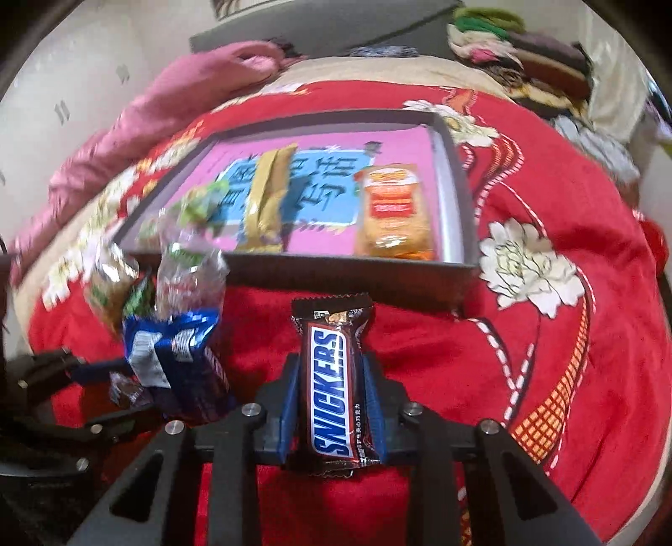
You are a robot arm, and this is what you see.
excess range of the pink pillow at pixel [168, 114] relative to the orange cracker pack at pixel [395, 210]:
371mm.
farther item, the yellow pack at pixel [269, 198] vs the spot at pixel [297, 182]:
The spot at pixel [297, 182].
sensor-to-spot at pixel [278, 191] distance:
169mm.
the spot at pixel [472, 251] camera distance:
110mm.
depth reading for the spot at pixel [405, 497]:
81mm.
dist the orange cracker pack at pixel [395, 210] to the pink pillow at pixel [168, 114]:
807mm.
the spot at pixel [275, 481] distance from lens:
96mm.
